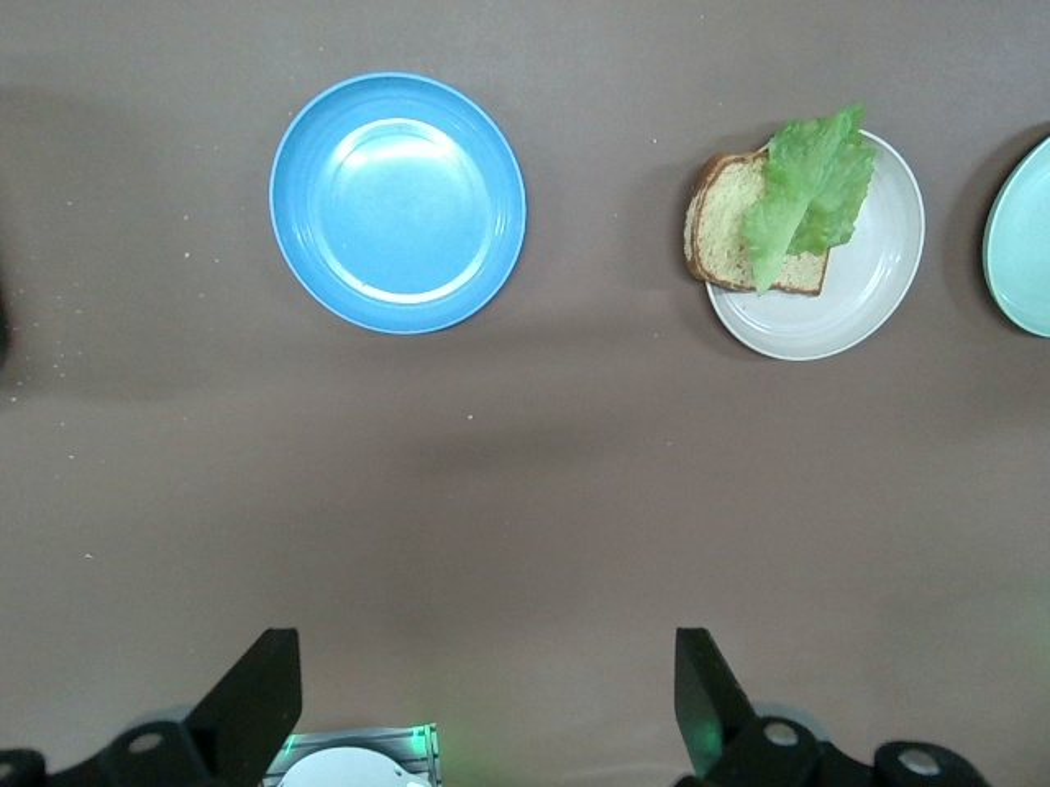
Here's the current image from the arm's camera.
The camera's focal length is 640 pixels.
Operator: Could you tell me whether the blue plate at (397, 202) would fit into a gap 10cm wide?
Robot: No.
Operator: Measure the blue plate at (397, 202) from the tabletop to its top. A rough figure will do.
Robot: About 2cm.
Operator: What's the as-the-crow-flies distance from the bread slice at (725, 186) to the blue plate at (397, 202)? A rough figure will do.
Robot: About 26cm.
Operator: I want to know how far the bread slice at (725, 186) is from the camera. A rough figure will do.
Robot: About 49cm.
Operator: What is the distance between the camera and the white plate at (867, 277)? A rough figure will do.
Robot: About 57cm.
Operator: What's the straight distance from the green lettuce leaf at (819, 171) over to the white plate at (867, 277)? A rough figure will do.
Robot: About 13cm.
